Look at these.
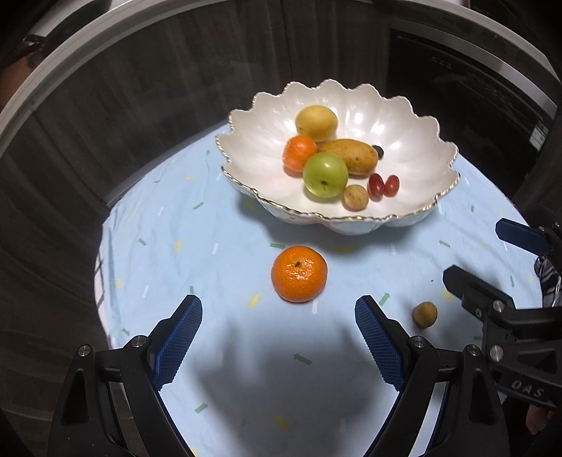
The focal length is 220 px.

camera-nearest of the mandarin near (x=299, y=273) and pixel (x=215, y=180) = The mandarin near (x=299, y=273)
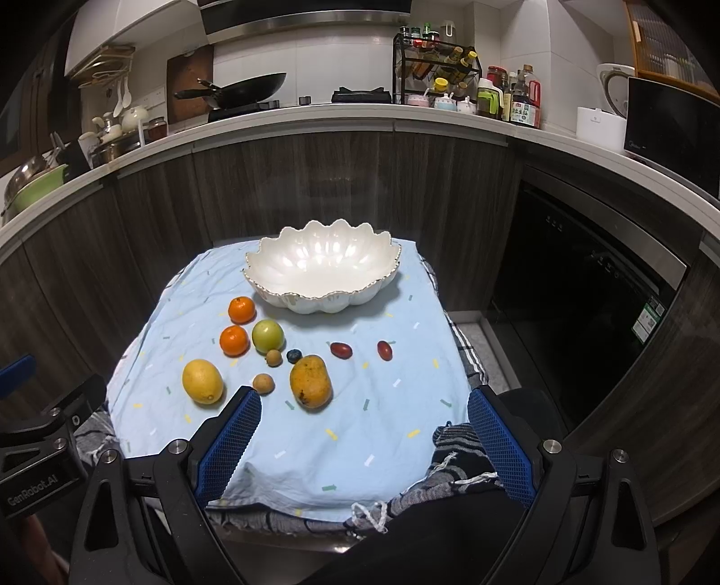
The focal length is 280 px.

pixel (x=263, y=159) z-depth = 667 mm
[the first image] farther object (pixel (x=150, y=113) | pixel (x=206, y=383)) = Pixel (x=150, y=113)
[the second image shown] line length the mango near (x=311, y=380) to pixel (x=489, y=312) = 895 mm
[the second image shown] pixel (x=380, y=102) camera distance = 733 mm
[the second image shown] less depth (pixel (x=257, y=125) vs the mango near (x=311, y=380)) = The mango near (x=311, y=380)
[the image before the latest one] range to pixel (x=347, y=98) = 284 mm
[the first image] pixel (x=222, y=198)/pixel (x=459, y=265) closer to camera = Pixel (x=459, y=265)
